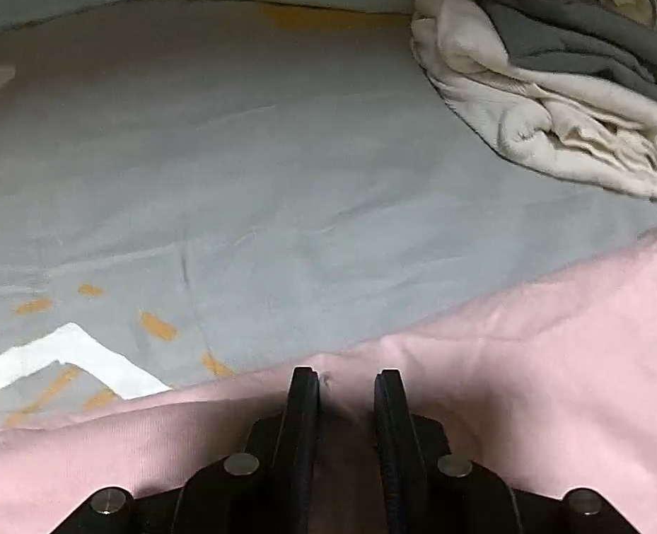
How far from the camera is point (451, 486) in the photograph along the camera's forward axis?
6.7 centimetres

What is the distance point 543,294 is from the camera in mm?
122

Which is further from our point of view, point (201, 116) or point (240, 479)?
point (201, 116)

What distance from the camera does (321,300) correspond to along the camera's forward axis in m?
0.155

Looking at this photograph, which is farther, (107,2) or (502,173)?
(107,2)

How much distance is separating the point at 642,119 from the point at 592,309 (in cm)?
17.4

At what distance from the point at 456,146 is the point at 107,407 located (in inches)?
8.06

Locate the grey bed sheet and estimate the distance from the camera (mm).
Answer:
(202, 167), 191 mm

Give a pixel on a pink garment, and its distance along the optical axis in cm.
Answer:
(520, 386), 10.8 cm

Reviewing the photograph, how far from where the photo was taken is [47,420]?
0.371 feet

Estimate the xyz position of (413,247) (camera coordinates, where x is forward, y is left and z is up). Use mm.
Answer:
(174, -34, 8)

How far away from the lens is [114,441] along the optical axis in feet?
0.331

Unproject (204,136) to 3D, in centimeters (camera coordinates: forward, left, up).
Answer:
(20.4, 6.2, 6.5)

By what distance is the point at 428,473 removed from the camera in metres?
0.073

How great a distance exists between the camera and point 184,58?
10.00 inches

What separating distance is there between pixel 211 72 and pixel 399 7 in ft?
0.634

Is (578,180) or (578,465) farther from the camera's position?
(578,180)

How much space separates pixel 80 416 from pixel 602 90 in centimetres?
29.3

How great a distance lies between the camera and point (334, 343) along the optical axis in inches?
5.70
